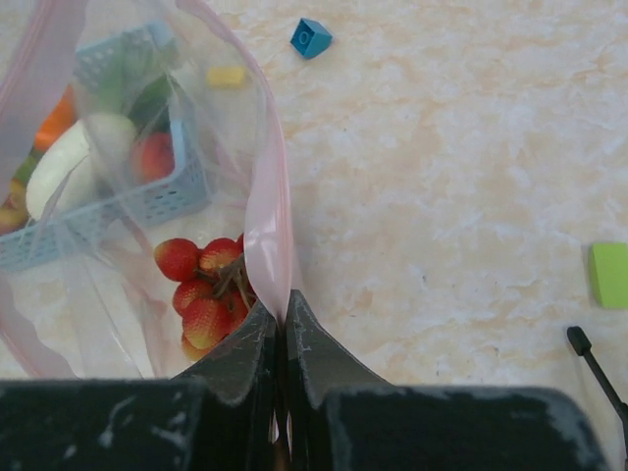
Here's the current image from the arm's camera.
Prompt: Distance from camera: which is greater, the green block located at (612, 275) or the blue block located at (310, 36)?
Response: When the green block located at (612, 275) and the blue block located at (310, 36) are compared by camera distance, the farther is the blue block.

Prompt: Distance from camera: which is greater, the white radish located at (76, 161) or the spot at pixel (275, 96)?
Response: When the white radish located at (76, 161) and the spot at pixel (275, 96) are compared by camera distance, the farther is the spot at pixel (275, 96).

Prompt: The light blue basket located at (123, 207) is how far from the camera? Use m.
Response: The camera is separated from the light blue basket located at (123, 207) by 0.412 meters.

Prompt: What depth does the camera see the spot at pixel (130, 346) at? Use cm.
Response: In camera coordinates, the spot at pixel (130, 346) has a depth of 41.6 centimeters.

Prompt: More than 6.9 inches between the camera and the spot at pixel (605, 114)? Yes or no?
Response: Yes.

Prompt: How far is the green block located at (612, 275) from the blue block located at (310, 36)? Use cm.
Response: The distance of the green block located at (612, 275) from the blue block located at (310, 36) is about 38.3 centimeters.

